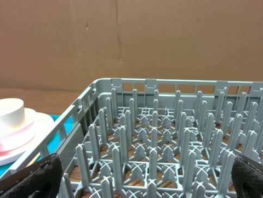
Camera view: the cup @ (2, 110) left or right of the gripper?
The answer is left.
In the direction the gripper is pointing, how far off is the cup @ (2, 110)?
Roughly 8.8 inches.
